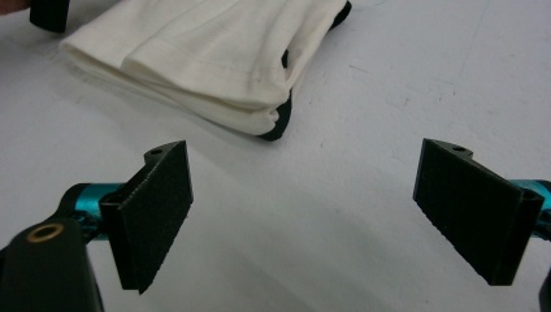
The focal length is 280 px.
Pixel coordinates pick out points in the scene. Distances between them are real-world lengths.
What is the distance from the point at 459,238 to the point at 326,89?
4.80 inches

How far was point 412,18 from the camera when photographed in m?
0.217

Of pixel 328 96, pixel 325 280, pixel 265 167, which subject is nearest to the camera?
pixel 325 280

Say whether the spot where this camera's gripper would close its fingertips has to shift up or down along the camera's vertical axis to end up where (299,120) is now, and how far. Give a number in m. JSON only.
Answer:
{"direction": "up", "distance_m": 0.028}

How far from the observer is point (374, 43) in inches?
8.00

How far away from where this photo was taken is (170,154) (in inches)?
3.35

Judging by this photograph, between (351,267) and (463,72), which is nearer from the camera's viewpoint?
(351,267)

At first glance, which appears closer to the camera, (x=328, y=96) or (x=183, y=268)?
(x=183, y=268)

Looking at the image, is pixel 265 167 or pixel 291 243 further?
pixel 265 167

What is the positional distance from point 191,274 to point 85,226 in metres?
0.066

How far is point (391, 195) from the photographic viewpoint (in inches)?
5.35

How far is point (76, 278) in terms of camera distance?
4.5 centimetres

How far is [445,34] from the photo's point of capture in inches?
7.98

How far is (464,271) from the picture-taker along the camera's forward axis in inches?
4.50

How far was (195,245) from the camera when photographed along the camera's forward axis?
0.129 meters

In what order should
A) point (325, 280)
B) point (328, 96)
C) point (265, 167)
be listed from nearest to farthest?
point (325, 280), point (265, 167), point (328, 96)

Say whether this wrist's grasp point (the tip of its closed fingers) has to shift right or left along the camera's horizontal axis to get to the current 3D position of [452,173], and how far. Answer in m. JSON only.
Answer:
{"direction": "right", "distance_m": 0.044}

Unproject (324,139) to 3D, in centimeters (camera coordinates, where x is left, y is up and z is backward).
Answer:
(-2.7, 0.9, -15.8)

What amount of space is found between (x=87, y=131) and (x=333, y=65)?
166 millimetres

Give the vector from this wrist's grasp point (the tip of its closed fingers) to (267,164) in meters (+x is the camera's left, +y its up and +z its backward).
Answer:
(0.013, 0.002, -0.040)

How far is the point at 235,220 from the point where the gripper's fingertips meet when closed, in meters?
0.043

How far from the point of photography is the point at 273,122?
14.7 cm

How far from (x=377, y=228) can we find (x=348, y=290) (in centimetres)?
3.1

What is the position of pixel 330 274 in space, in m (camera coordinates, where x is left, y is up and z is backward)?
(-0.023, -0.050, -0.117)

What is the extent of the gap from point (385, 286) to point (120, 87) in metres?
0.204

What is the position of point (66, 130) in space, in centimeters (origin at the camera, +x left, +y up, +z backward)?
(13.4, 1.6, -18.0)

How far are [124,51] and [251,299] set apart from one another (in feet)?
0.571
